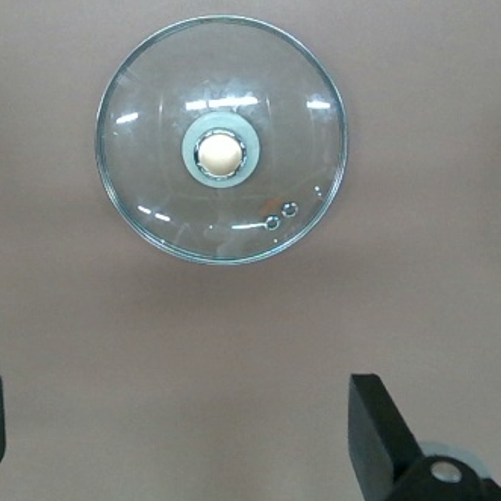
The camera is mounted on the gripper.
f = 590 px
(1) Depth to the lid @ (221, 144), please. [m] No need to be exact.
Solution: 0.51
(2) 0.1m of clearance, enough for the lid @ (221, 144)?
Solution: No
